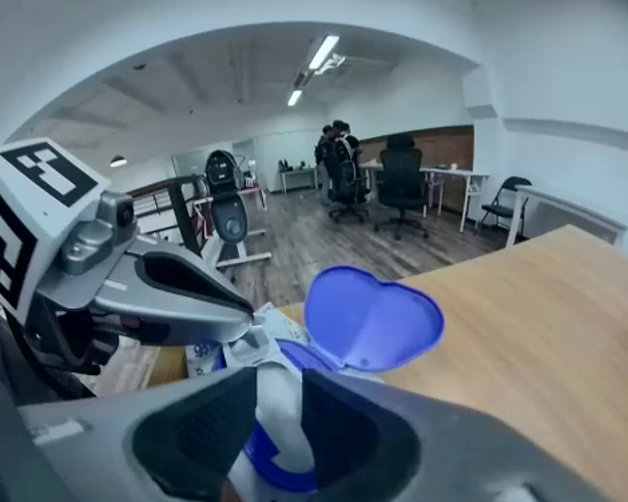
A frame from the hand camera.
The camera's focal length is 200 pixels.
Question: is the point at column 241, row 333 more distant from the lens than the point at column 305, row 182
Answer yes or no.
Answer: no

Question: How much further from the lens than the point at column 441, row 343 is the point at column 453, row 199? Use m.
Answer: Roughly 2.89m.

Question: Of the point at column 249, row 254 and the point at column 169, row 96, which lies nearer to the camera?
Answer: It's the point at column 249, row 254.

Question: Please report the distance between the lens and the point at column 197, row 102. Use m.
Answer: Maybe 4.69m.

